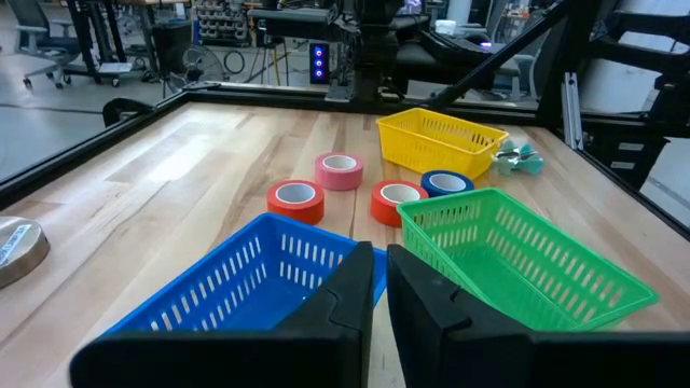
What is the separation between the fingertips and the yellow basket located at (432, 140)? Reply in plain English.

That's about 38.4 centimetres.

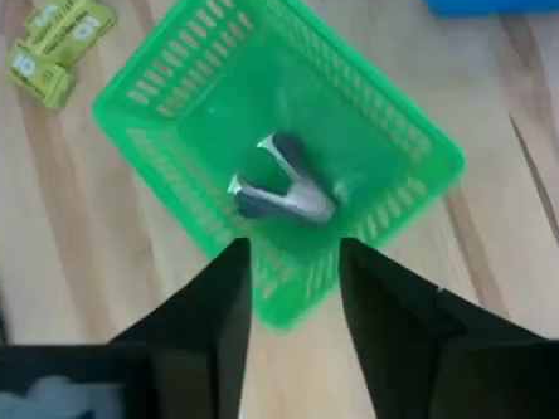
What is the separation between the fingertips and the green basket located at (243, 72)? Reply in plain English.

That's about 16.7 centimetres.

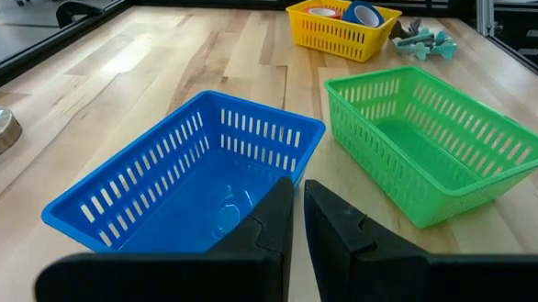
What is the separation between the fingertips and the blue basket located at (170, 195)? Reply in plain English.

That's about 16.7 centimetres.

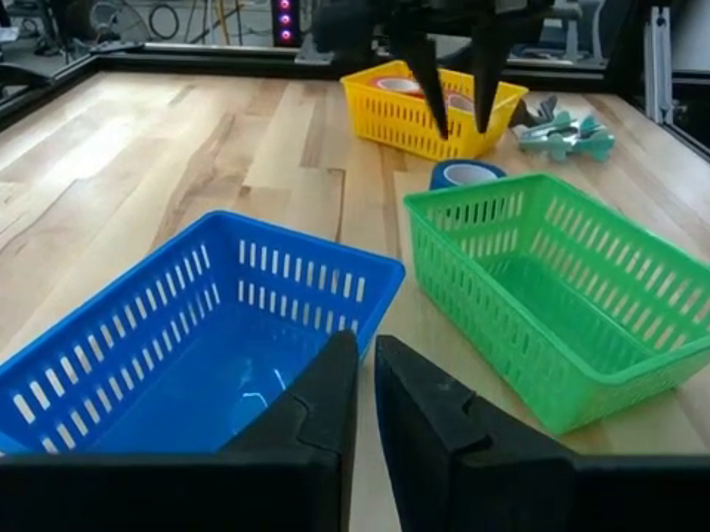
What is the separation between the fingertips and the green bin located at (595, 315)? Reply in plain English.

That's about 24.3 centimetres.

